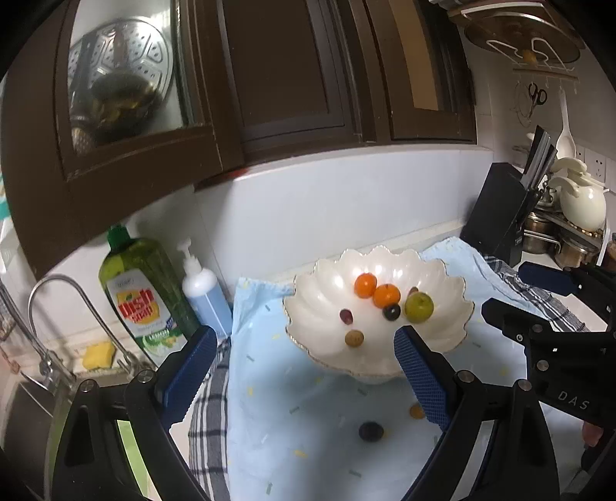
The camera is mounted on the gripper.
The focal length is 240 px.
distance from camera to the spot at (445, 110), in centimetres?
45.7 centimetres.

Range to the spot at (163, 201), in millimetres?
Its depth is about 320 millimetres.

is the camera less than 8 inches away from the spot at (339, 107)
no

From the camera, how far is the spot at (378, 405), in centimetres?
Close to 24.5 centimetres.

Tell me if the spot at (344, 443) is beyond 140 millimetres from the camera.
yes

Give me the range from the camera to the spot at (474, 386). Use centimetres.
About 5.8 centimetres.

